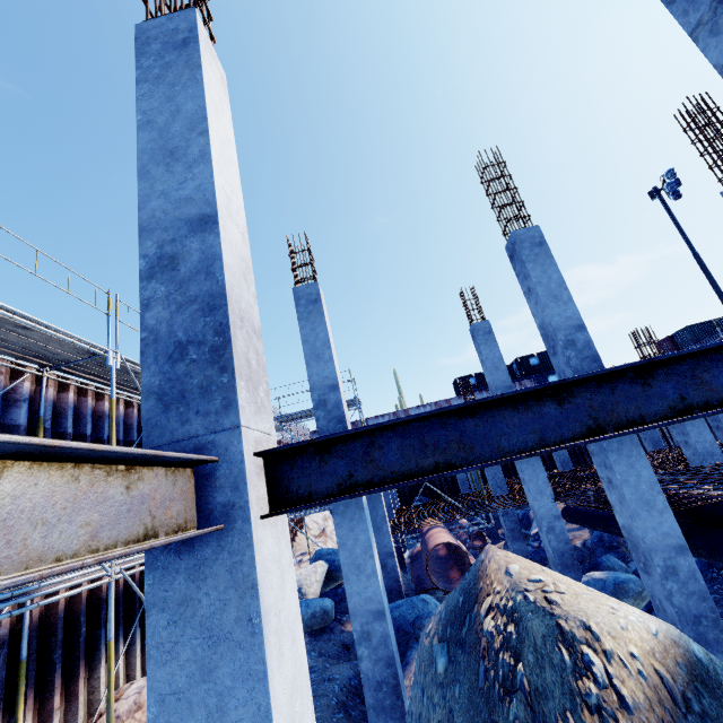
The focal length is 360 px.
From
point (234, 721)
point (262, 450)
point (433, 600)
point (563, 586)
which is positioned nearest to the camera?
point (234, 721)

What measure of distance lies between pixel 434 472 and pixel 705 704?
2570 millimetres

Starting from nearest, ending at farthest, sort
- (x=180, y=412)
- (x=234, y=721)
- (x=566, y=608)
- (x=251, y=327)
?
(x=234, y=721)
(x=180, y=412)
(x=251, y=327)
(x=566, y=608)

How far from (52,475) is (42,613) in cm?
815

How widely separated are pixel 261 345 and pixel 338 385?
451cm

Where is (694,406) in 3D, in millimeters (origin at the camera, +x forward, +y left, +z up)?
(2105, -1938, -260)

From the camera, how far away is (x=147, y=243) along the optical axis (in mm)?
2588

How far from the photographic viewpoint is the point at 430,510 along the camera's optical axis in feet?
51.4

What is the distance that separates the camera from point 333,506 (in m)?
6.62

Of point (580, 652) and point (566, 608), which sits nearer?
point (580, 652)

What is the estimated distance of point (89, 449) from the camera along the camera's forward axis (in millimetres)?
1215

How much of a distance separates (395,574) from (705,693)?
29.8 ft

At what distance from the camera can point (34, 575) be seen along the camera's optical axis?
37.4 inches

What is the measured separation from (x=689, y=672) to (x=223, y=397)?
3779 mm

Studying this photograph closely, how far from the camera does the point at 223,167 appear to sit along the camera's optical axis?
300cm

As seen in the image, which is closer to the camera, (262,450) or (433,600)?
(262,450)

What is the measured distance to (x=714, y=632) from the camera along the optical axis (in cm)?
546

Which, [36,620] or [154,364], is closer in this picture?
[154,364]

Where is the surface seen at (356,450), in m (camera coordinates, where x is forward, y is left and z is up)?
(2.25, 0.03, -0.55)

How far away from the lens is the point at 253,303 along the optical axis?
2922mm

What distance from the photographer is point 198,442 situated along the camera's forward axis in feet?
6.88

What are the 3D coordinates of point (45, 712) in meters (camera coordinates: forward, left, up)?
(6.09, 5.32, -5.91)

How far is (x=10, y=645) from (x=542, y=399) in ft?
29.2
